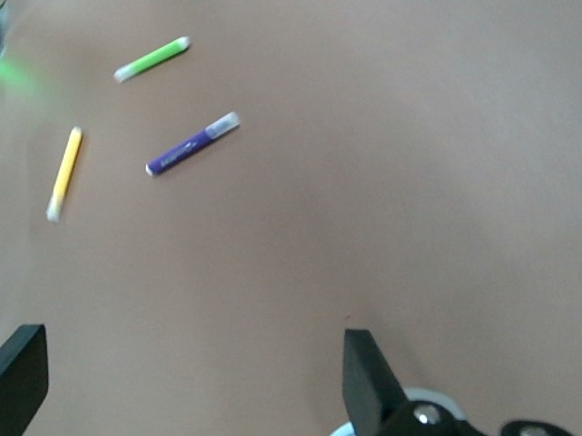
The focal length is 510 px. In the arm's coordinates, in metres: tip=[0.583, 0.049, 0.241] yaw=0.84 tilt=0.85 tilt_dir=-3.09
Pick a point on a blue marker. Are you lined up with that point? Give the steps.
Blue marker: at (225, 122)
Going straight down, the gripper lands at: (442, 365)
Error right in the image ≈ -0.181 m
Error up in the image ≈ 0.249 m
Image right, in the arm's axes = (cos(yaw), sin(yaw)) = (cos(0.84), sin(0.84)) = (0.667, 0.745)
Image up, in the arm's axes = (-sin(yaw), cos(yaw)) = (-0.745, 0.667)
Move = error right × image right + error up × image up = -0.181 × (0.667, 0.745) + 0.249 × (-0.745, 0.667) = (-0.306, 0.031) m
Target = tip + move = (0.583, 0.049) + (-0.306, 0.031) = (0.277, 0.080) m
Length of the move = √((-0.306)² + 0.031²) = 0.308 m
Lined up (within 0.02 m)? 0.308 ≥ 0.02, so no
